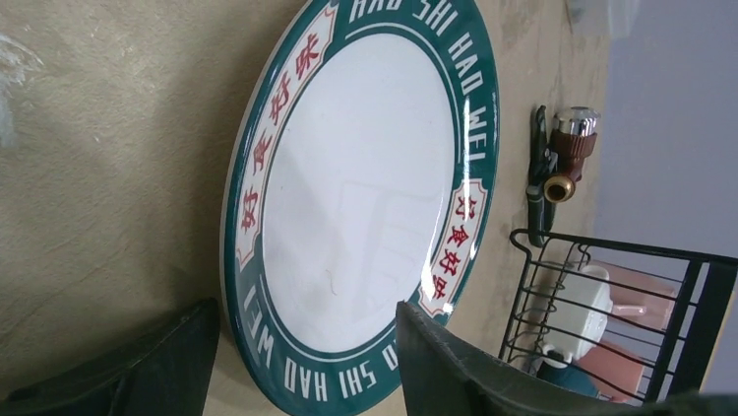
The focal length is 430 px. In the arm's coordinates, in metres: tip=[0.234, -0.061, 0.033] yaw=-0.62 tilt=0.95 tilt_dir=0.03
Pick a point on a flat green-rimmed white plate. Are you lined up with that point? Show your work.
Flat green-rimmed white plate: pixel (356, 197)
Where the gripper would land if lowered straight down: (272, 294)
Offset right in the picture ≈ 0.055 m
Offset up in the picture ≈ 0.027 m
Picture right, in the arm's axes = (cos(yaw), sin(yaw)) = (cos(-0.62), sin(-0.62)) = (0.814, -0.581)
Picture up, in the arm's axes = (-sin(yaw), cos(yaw)) = (0.581, 0.814)
Move = offset right * picture right + offset up * picture up = 0.055 * (0.814, -0.581) + 0.027 * (0.581, 0.814) = (0.060, -0.010) m
Target = tip + move = (0.234, -0.061) + (0.060, -0.010) = (0.294, -0.071) m
Length of the move = sqrt(0.060^2 + (-0.010)^2) = 0.061 m
Lined up (within 0.02 m)? 0.061 >= 0.02, so no
